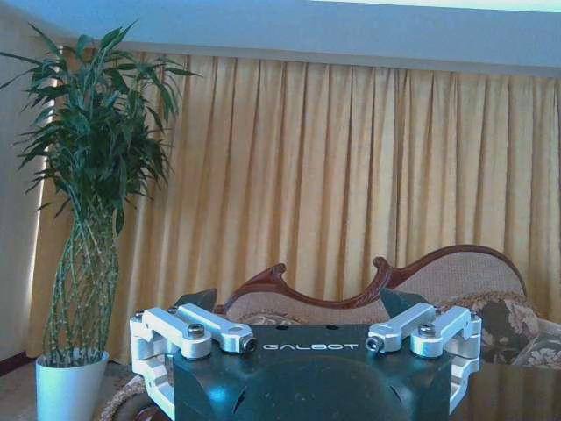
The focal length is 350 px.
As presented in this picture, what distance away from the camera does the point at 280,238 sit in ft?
8.147

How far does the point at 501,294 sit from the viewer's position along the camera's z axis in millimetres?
1638

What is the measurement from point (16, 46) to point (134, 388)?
2.366m

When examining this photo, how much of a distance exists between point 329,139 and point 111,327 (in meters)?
2.053

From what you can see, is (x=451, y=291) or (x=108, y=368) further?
(x=108, y=368)

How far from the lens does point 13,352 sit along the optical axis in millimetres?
2361

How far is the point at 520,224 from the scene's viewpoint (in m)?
2.456

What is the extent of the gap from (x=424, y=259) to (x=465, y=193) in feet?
2.841

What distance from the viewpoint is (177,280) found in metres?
2.477

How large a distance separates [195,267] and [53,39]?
1.851m

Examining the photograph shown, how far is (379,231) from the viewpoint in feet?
7.927

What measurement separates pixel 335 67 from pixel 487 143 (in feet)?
4.118

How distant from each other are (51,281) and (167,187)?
3.447ft

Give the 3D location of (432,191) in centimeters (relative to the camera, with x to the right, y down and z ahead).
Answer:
(110.5, -16.8, 251.6)

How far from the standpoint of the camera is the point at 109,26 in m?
2.139

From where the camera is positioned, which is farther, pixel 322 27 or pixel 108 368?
pixel 108 368

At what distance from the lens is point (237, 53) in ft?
8.226

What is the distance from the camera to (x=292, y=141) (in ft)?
8.293

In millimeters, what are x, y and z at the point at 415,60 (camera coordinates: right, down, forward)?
(945, -1087, 2426)

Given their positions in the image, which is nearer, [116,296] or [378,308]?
[378,308]

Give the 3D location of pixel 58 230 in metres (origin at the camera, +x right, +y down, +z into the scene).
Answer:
(-1.610, 0.113, 2.473)
